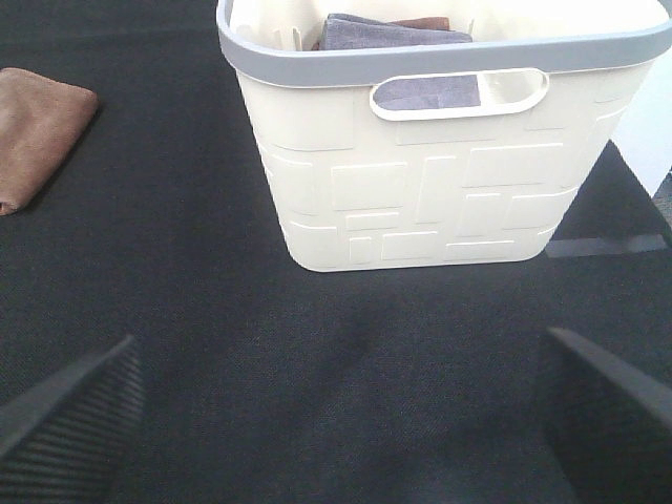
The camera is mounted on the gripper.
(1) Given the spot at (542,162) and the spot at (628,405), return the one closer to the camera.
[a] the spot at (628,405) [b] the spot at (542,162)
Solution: a
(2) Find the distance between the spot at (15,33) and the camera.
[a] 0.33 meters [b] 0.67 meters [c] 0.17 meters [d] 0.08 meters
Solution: b
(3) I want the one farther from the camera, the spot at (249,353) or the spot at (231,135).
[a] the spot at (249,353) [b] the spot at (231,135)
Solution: b
